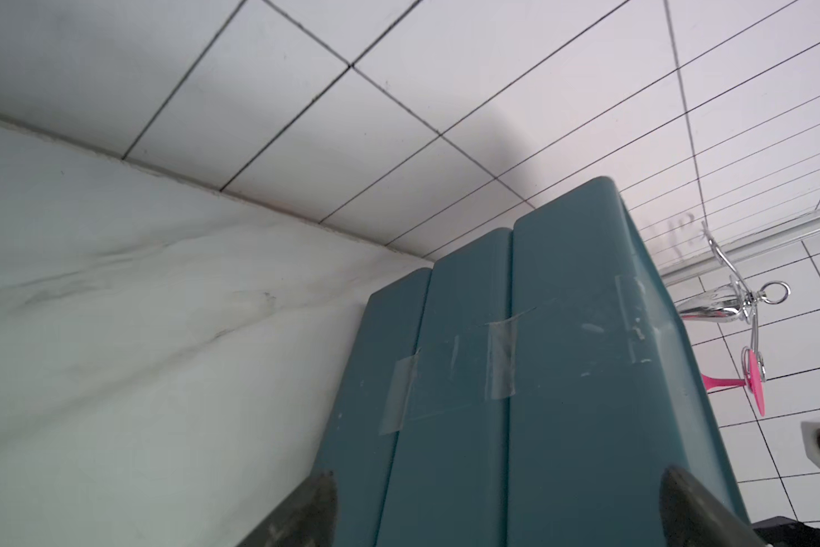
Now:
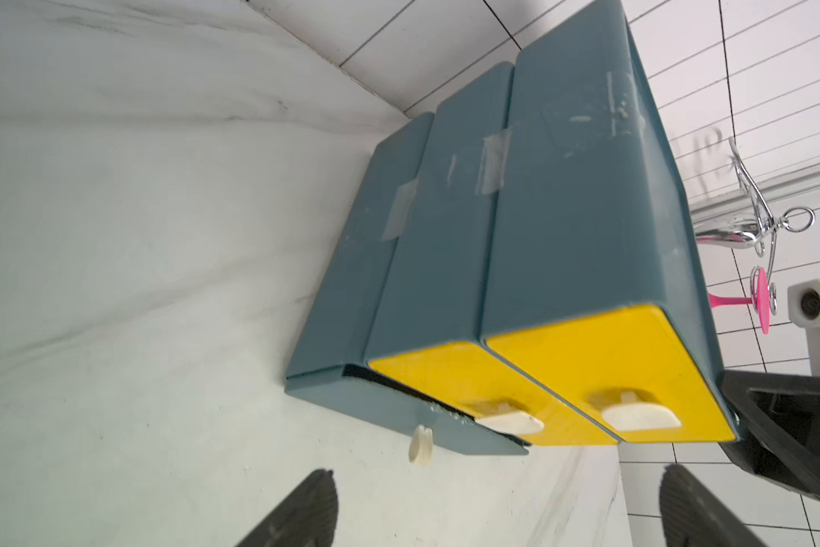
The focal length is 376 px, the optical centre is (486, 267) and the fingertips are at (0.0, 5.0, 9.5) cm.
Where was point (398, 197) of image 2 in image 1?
[396, 375]
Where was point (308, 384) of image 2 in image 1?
out of view
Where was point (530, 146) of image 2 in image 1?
[540, 348]
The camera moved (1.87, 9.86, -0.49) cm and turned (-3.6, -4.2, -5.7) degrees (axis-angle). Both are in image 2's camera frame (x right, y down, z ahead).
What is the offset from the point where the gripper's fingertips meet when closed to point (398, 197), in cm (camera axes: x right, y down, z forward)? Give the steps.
Match in image 1: (396, 375)
Lens distortion: small
Without the rotation = (396, 375) rotated by (3.6, 4.2, 5.7) degrees = (417, 341)
Shift in y = 341 - 197 = 144 px
Pixels from centre = 341 - 267 = 74 px
Depth = (focal length · move down - pixels from centre · move ahead) / shift = (376 · 9.86 - 74 · (-0.49)) / 144 = (3707.36 - (-36.26)) / 144 = 3743.62 / 144 = 26.0 cm
Right of the camera ≈ -6.1 cm
Down from the camera ≈ -4.6 cm
Offset = (right, down, depth) - fingertips = (-6.1, -4.6, 26.0) - (0.0, 5.0, 9.5) = (-6.1, -9.6, 16.5) cm
Between the fingers? no
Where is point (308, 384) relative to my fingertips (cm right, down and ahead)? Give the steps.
Match in image 1: out of view, so can't triangulate
Depth ≈ 21.5 cm
Right of the camera ≈ -10.2 cm
Down from the camera ≈ 6.2 cm
Offset = (right, down, depth) - fingertips = (-10.2, 6.2, 21.5) - (0.0, 5.0, 9.5) = (-10.2, 1.2, 12.0) cm
Between the fingers? no
